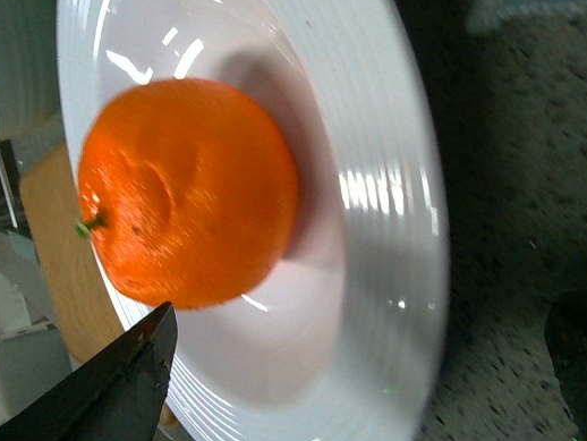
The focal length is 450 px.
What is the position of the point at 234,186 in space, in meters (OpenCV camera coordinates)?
(-0.016, -0.009, 0.121)

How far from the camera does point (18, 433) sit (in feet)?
0.213

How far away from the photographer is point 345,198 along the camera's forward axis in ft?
0.321

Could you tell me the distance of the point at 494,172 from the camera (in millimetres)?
101

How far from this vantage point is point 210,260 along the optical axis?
0.123 metres

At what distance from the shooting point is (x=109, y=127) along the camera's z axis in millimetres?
125

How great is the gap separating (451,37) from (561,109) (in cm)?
2.9

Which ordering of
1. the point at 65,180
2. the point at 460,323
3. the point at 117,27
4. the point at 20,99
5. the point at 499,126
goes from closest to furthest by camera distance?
1. the point at 499,126
2. the point at 460,323
3. the point at 117,27
4. the point at 20,99
5. the point at 65,180

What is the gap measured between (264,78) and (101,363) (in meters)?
0.100

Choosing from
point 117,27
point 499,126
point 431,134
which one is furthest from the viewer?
point 117,27

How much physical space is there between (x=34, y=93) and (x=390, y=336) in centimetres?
25.9

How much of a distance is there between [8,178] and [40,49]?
0.462 meters

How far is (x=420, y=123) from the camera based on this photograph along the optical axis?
7.5cm

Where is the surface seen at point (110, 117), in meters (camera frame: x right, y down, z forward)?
(-0.051, -0.029, 0.126)

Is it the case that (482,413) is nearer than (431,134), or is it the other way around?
(431,134)

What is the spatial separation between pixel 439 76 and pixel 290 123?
0.170ft

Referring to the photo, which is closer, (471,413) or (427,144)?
(427,144)

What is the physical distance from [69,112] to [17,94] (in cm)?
6.1

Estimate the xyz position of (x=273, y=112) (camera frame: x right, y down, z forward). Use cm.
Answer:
(-0.6, -3.5, 14.7)

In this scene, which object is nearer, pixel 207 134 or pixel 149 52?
pixel 207 134

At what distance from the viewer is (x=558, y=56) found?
84 mm

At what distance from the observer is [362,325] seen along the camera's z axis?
10.3 centimetres

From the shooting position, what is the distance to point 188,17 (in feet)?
0.515
